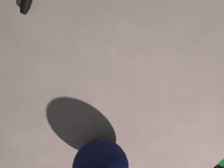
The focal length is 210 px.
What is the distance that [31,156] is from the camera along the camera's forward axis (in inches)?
11.66

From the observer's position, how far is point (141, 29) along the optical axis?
0.674 ft

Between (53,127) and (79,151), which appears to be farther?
(53,127)

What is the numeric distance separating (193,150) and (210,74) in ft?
0.364

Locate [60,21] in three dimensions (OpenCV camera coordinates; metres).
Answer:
(-0.050, -0.059, 0.205)

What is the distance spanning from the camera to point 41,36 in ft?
0.698

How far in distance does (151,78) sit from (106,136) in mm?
98

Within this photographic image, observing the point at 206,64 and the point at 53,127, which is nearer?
the point at 206,64

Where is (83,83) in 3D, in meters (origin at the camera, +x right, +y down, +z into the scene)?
(-0.031, -0.001, 0.237)

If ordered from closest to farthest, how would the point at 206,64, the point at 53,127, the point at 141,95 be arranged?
the point at 206,64
the point at 141,95
the point at 53,127

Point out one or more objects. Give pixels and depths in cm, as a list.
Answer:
- ball (100,155): 22.9 cm

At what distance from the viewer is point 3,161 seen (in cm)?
30.3

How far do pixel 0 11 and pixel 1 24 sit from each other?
0.040 feet

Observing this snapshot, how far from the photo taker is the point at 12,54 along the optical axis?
22.3cm

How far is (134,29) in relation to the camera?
20.6 cm

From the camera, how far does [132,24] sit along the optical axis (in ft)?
0.669

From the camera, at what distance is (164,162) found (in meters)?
0.293

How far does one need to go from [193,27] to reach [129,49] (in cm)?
6.4
